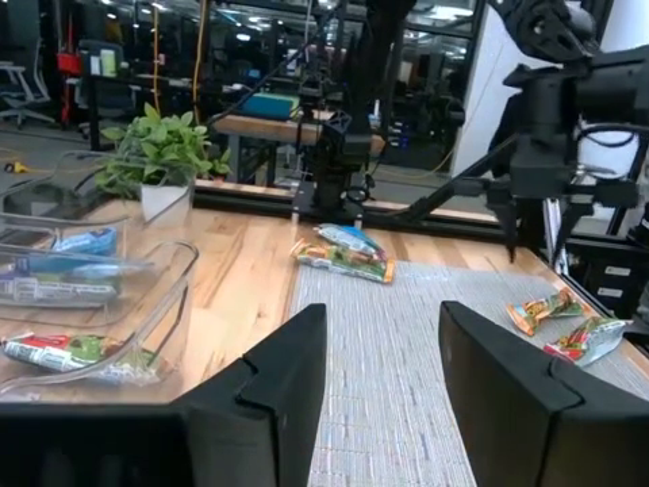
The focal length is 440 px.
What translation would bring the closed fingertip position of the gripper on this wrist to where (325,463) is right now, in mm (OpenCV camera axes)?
(-15, 126, 179)

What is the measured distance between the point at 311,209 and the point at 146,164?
26.9cm

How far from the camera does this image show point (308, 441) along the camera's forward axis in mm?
83

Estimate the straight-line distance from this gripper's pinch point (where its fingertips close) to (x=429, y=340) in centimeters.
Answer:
35.5

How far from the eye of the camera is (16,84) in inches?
179.29

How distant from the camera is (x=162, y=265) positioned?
531 mm

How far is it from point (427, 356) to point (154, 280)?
0.31m

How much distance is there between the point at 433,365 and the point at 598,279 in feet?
1.85

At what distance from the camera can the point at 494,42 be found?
3488 millimetres

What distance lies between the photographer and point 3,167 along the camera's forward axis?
12.124ft

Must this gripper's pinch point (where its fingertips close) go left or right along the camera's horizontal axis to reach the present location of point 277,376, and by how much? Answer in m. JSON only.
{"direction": "left", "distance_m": 0.023}

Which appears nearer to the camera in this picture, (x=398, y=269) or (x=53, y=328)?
(x=53, y=328)

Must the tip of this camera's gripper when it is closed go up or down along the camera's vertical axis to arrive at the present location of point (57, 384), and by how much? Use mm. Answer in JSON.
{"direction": "down", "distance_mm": 81}

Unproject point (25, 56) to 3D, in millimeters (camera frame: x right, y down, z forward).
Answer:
(-2948, -1847, 4445)

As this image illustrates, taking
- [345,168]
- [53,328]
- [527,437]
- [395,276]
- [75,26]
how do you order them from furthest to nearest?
1. [75,26]
2. [345,168]
3. [395,276]
4. [53,328]
5. [527,437]

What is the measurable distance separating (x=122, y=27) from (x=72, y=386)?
4529 millimetres

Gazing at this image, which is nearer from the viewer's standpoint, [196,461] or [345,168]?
[196,461]

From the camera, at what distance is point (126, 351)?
1.091ft

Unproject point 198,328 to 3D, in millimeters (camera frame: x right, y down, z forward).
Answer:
(-120, 81, 424)

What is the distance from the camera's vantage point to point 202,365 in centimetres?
37.3

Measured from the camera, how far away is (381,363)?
40.0cm

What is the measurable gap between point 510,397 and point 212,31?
429.4cm

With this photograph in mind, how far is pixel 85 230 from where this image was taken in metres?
0.51

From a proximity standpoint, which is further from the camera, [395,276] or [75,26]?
[75,26]

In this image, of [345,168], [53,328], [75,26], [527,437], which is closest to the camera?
[527,437]

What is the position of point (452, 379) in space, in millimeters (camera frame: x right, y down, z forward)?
(28, 29, 93)

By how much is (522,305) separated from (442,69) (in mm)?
3874
